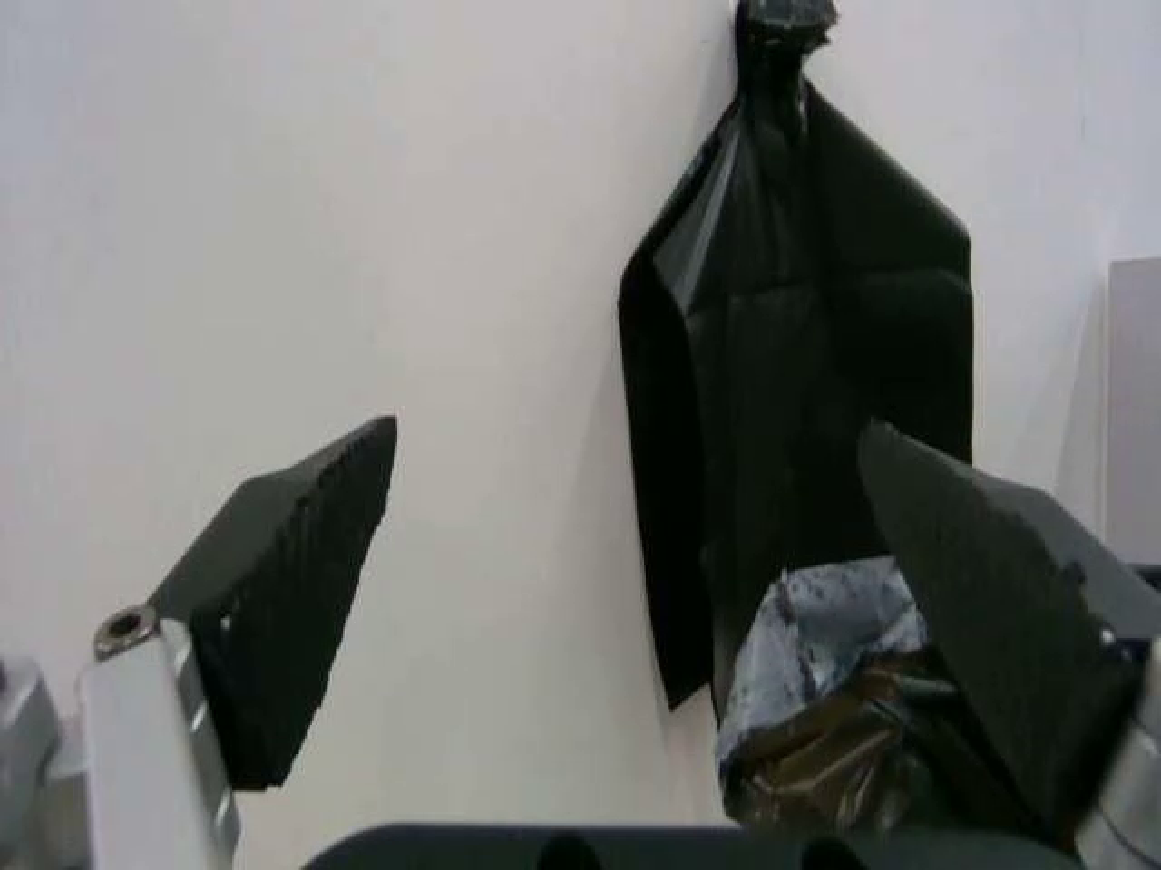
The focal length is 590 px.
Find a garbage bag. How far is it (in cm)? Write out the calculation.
Location: (795, 294)
Edge pixels: (623, 361), (971, 341)
Size in the image = √((971 - 623)² + (361 - 341)²) = 349 px
Real size ≈ 28.7 cm
Depth = focal length · real size / size in the image = 590 · 28.7 / 349 = 48.5 cm
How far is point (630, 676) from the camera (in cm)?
46.4
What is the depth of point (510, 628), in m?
0.423
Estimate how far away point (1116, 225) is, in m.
0.675
